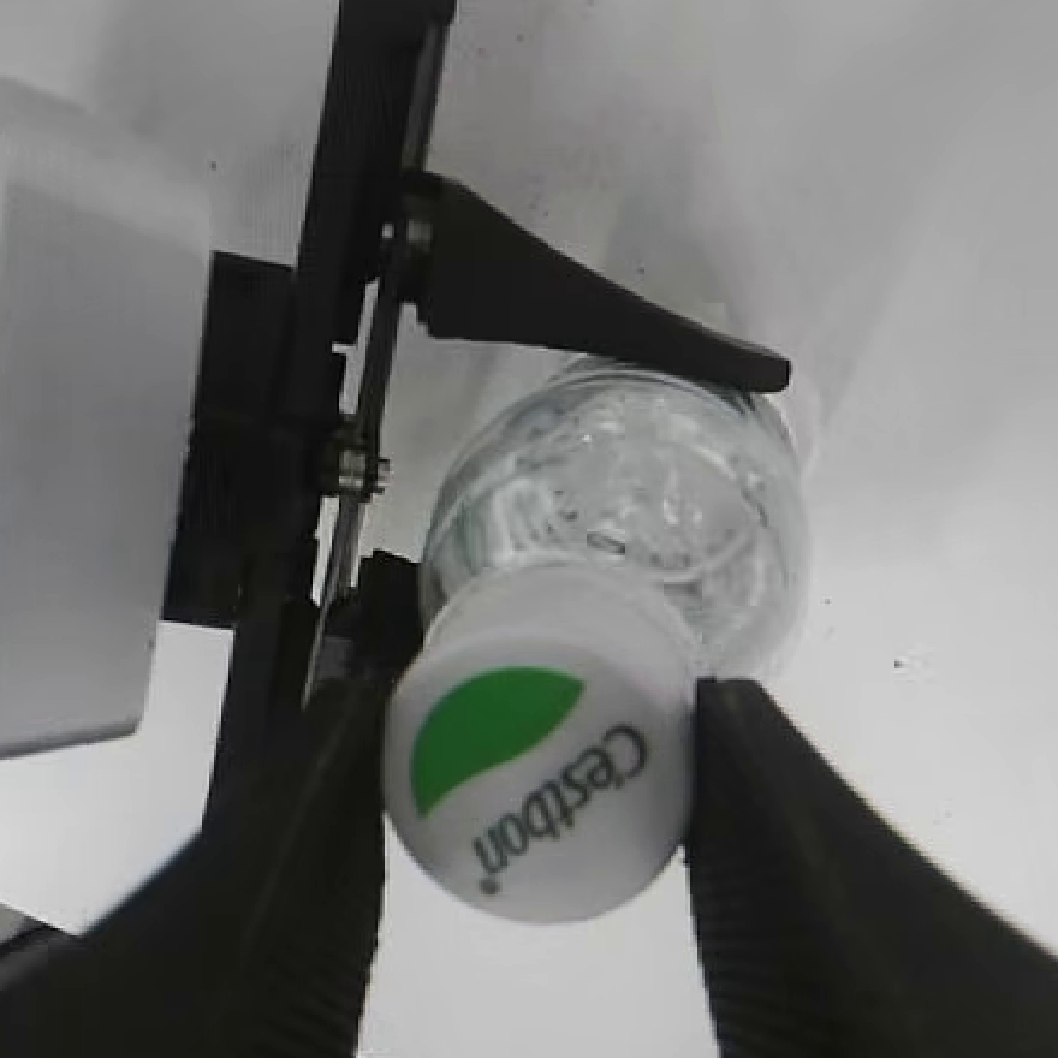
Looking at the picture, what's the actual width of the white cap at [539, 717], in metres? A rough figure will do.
0.03 metres
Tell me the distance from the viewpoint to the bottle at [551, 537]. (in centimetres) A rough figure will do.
16 centimetres
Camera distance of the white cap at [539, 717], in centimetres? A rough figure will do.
11 centimetres
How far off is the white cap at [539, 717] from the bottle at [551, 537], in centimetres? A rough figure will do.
6 centimetres
